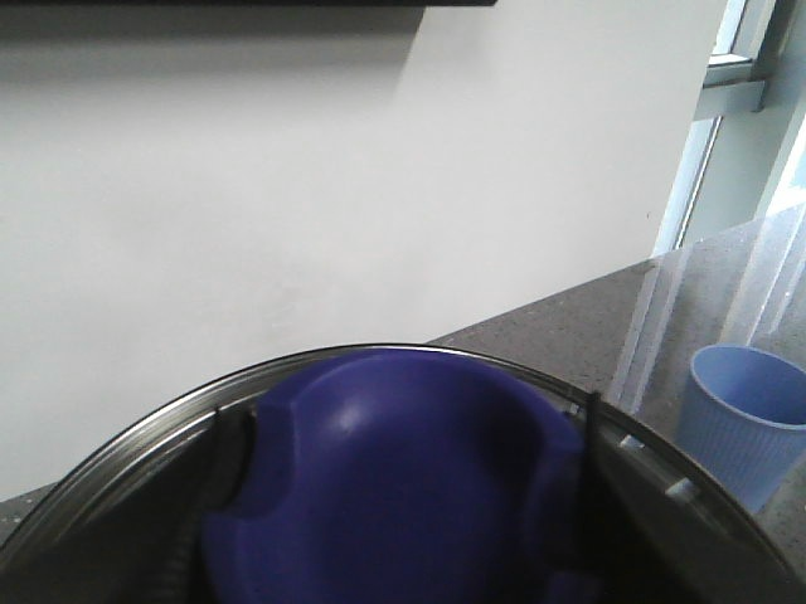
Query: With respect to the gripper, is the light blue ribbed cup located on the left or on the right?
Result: Right.
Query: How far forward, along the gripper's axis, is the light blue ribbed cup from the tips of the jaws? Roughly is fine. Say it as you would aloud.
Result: Twenty centimetres.
